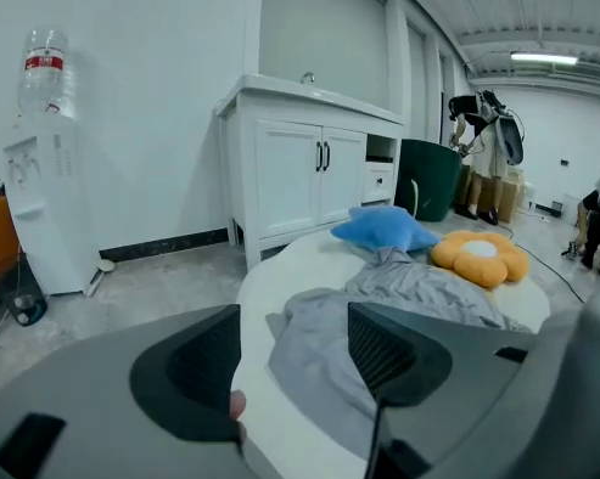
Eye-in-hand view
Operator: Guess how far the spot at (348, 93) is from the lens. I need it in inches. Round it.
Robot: Approx. 50 inches
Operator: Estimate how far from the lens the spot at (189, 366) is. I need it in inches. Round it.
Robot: Approx. 2 inches
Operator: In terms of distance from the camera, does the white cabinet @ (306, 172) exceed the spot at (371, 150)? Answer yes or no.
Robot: No
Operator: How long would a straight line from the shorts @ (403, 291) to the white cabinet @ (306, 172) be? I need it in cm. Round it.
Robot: Approx. 54 centimetres
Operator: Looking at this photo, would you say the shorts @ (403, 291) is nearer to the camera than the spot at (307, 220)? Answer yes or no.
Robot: Yes
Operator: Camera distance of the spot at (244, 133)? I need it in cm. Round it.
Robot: Approx. 51 centimetres
